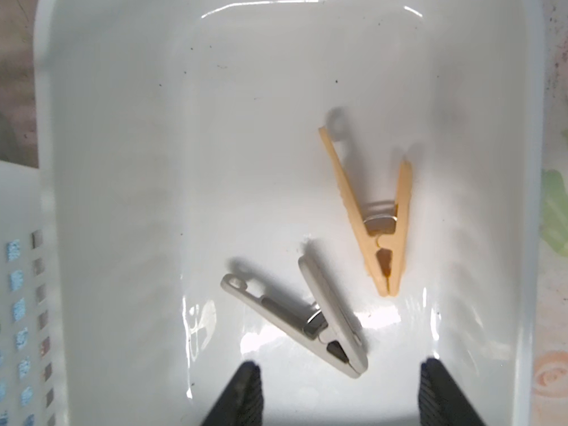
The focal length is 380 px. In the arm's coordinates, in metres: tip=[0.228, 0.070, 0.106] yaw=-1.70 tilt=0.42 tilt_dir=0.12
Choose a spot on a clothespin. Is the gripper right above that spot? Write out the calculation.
Clothespin: pixel (380, 244)
Spot straight below the gripper: (354, 258)
Error right in the picture: about 0.012 m
Error up in the picture: about 0.009 m
Picture right, in the arm's axes = (cos(yaw), sin(yaw)) = (cos(-1.70), sin(-1.70)) = (-0.129, -0.992)
Picture up, in the arm's axes = (-sin(yaw), cos(yaw)) = (0.992, -0.129)
Move = error right * picture right + error up * picture up = 0.012 * (-0.129, -0.992) + 0.009 * (0.992, -0.129) = (0.007, -0.013) m
New position = tip + move = (0.228, 0.070) + (0.007, -0.013) = (0.235, 0.057) m
Length of the move = sqrt(0.007^2 + (-0.013)^2) = 0.015 m
Lined up (within 0.02 m)? 0.015 < 0.02, so yes
